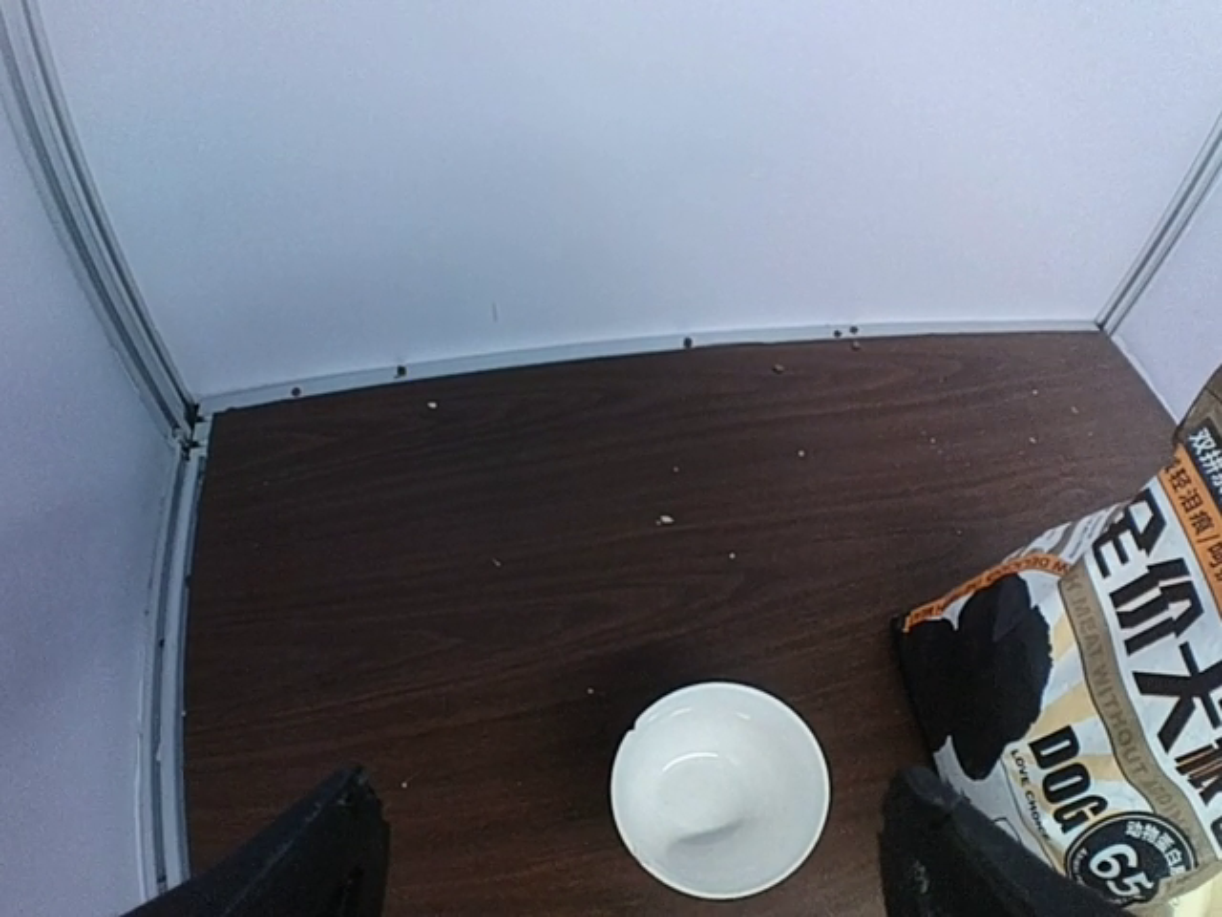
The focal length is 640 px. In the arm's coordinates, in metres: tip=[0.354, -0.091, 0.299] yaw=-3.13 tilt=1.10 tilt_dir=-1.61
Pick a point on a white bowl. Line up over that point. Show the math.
White bowl: pixel (718, 774)
Where the gripper would land: (581, 884)
Error right in the picture ≈ 0.078 m
Error up in the picture ≈ 0.065 m
Picture right, in the arm's axes = (cos(yaw), sin(yaw)) = (cos(-3.13), sin(-3.13)) = (-1.000, -0.012)
Picture up, in the arm's axes = (-sin(yaw), cos(yaw)) = (0.012, -1.000)
Move = error right × picture right + error up × picture up = 0.078 × (-1.000, -0.012) + 0.065 × (0.012, -1.000) = (-0.077, -0.066) m
Target = tip + move = (0.354, -0.091) + (-0.077, -0.066) = (0.277, -0.157) m
Distance to move = √((-0.077)² + (-0.066)²) = 0.101 m
Lined up to begin with (within 0.02 m)? 0.101 ≥ 0.02, so no
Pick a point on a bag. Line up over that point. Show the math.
Bag: pixel (1062, 677)
Where the gripper would land: (581, 884)
Error right in the picture ≈ 0.214 m
Error up in the picture ≈ 0.065 m
Picture right, in the arm's axes = (cos(yaw), sin(yaw)) = (cos(-3.13), sin(-3.13)) = (-1.000, -0.012)
Picture up, in the arm's axes = (-sin(yaw), cos(yaw)) = (0.012, -1.000)
Move = error right × picture right + error up × picture up = 0.214 × (-1.000, -0.012) + 0.065 × (0.012, -1.000) = (-0.213, -0.068) m
Target = tip + move = (0.354, -0.091) + (-0.213, -0.068) = (0.141, -0.159) m
Distance to move = √((-0.213)² + (-0.068)²) = 0.224 m
Lined up to begin with (within 0.02 m)? 0.224 ≥ 0.02, so no
